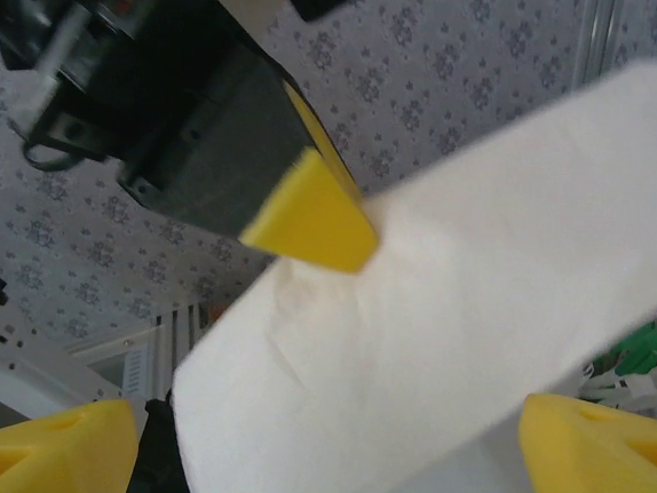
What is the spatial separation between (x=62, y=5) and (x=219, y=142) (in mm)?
79

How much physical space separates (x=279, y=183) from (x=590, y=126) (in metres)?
0.094

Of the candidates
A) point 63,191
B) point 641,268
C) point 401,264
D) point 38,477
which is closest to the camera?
point 38,477

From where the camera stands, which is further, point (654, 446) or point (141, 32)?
point (141, 32)

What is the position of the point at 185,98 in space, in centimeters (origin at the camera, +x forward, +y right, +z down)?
(14.3, -4.6, -4.8)

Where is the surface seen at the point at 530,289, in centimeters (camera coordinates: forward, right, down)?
(12.3, 5.5, 1.2)

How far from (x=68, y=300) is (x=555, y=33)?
868 millimetres

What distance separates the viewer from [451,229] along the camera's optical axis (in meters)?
0.135

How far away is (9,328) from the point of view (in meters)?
0.355

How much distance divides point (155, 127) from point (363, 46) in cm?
52.1

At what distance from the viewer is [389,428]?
0.126 meters

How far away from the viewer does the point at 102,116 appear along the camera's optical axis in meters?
0.137

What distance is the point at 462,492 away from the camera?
0.147m

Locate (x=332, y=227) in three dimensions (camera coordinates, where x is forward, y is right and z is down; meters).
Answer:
(0.135, 0.001, -0.006)

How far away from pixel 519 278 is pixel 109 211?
64.7 cm

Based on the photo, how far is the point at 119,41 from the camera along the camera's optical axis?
11.8cm

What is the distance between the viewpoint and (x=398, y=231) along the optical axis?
0.142 metres

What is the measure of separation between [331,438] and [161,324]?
716 mm

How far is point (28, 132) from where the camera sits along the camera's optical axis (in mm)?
122

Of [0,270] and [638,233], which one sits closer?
[638,233]

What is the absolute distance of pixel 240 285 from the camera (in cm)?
80.1

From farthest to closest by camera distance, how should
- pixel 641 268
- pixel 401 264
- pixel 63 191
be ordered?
pixel 63 191 → pixel 401 264 → pixel 641 268

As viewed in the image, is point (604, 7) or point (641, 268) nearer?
point (641, 268)
